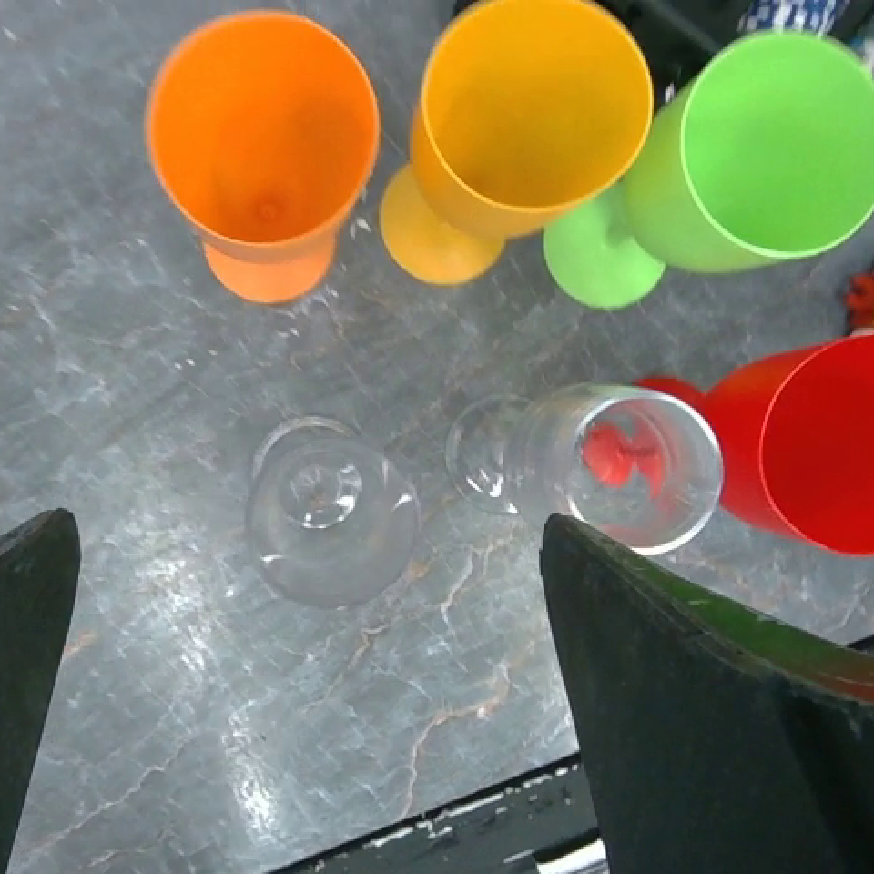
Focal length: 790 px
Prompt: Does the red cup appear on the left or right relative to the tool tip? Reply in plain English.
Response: Right for the red cup.

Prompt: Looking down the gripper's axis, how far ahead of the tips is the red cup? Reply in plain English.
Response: Looks like 5.1 in.

